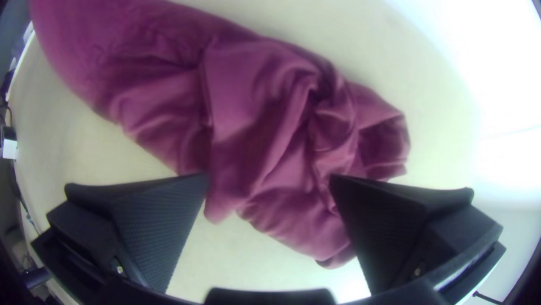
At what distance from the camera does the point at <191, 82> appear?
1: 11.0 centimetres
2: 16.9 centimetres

2

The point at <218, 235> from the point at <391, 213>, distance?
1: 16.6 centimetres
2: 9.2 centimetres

1

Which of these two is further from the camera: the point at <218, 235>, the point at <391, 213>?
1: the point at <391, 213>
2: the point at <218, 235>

2

